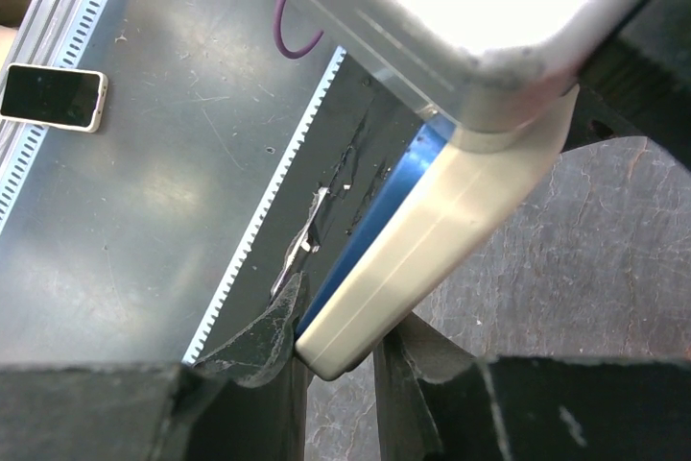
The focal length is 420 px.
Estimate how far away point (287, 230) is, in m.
0.47
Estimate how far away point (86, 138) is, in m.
0.55
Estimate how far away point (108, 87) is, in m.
0.55
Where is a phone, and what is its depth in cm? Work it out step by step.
Pixel: (52, 96)
Endpoints: (50, 125), (57, 68)
Apparent size = √((57 - 50)² + (125 - 68)²) = 57 px
Actual size ≈ 7.9 cm
Distance = focal length · actual size / apparent size = 420 · 7.9 / 57 = 58.2 cm
